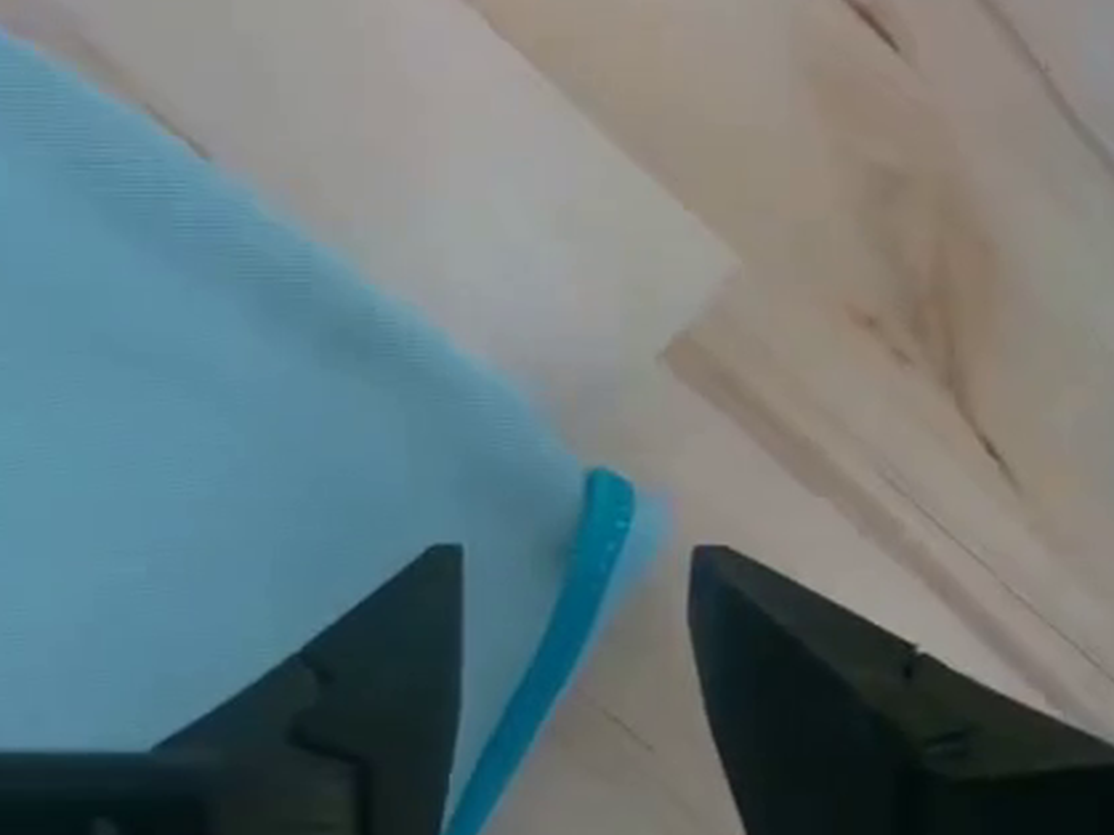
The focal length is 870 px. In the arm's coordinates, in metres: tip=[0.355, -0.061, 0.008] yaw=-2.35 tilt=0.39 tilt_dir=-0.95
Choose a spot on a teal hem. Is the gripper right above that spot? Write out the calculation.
Teal hem: pixel (602, 535)
Where the gripper would land: (555, 555)
Offset right in the picture ≈ 0.007 m
Offset up in the picture ≈ 0.003 m
Picture right, in the arm's axes = (cos(yaw), sin(yaw)) = (cos(-2.35), sin(-2.35)) = (-0.703, -0.711)
Picture up, in the arm's axes = (-sin(yaw), cos(yaw)) = (0.711, -0.703)
Move = offset right × picture right + offset up × picture up = 0.007 × (-0.703, -0.711) + 0.003 × (0.711, -0.703) = (-0.003, -0.007) m
New position = tip + move = (0.355, -0.061) + (-0.003, -0.007) = (0.352, -0.068) m
Distance to move = √((-0.003)² + (-0.007)²) = 0.008 m
Lined up (within 0.02 m)? 0.008 < 0.02, so yes
